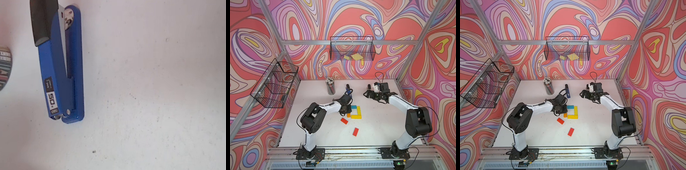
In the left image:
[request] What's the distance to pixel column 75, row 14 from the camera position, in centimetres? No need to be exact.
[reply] 32 centimetres.
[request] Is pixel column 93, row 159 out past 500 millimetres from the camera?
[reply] No.
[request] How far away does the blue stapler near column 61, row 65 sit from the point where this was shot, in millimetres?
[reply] 275 millimetres.
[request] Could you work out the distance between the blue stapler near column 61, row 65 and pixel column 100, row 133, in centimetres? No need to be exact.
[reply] 9 centimetres.
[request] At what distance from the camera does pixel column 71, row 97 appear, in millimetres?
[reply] 273 millimetres.
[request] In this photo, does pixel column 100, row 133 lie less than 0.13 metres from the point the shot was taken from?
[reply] No.
